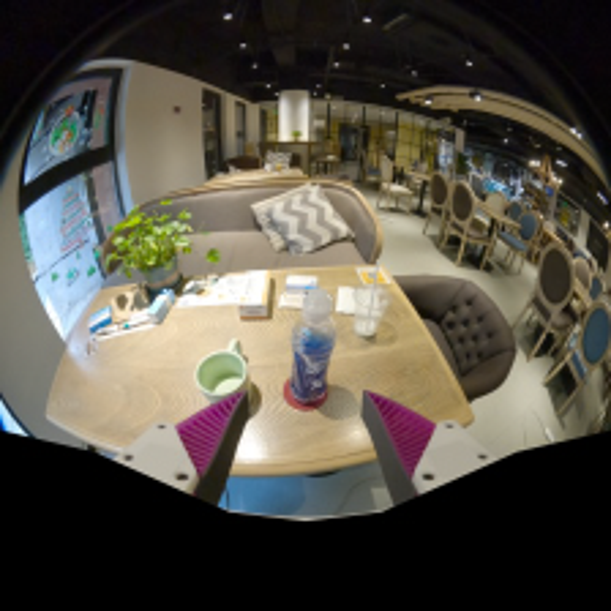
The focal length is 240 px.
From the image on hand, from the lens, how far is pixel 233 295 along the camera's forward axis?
701 mm

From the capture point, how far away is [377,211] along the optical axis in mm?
3772

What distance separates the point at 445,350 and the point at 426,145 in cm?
684.8

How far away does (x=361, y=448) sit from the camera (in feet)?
1.200

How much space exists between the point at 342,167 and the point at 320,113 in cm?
168.8

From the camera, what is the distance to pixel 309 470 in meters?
0.337

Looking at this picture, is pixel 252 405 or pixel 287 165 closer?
pixel 252 405

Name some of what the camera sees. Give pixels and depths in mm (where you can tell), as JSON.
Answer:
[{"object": "water bottle", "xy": [312, 350]}, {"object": "bench", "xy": [225, 246], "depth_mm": 1430}]

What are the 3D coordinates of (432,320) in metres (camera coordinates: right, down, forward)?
(0.591, 0.077, 1.015)

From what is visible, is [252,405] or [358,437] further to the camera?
[252,405]

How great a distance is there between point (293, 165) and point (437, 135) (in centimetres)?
471.4

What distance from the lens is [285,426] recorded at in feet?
1.318

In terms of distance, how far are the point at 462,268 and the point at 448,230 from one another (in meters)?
0.555

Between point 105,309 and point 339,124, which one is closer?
point 105,309

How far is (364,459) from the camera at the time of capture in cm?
34.8

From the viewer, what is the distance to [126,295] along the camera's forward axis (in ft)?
2.074

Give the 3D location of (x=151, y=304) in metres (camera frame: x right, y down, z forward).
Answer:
(-0.507, 0.000, 0.657)

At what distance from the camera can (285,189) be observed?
1513 mm
